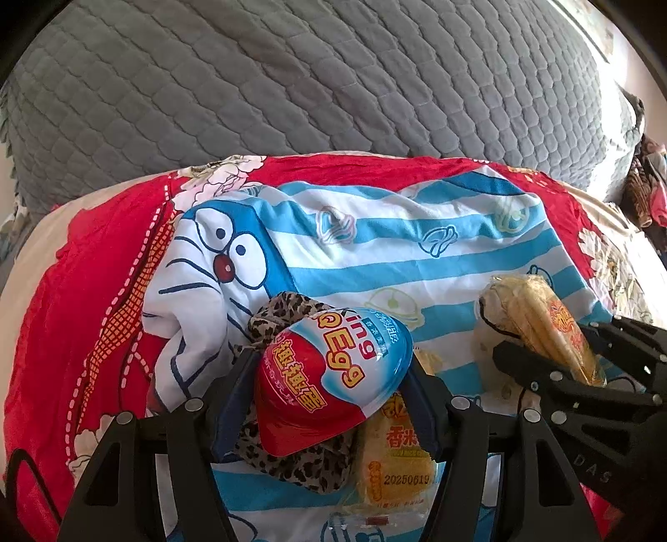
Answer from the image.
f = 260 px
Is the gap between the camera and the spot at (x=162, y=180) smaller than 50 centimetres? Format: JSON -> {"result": true}
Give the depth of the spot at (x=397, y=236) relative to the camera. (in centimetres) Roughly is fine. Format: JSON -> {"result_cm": 19}
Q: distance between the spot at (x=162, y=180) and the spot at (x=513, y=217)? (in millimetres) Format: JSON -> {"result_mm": 364}
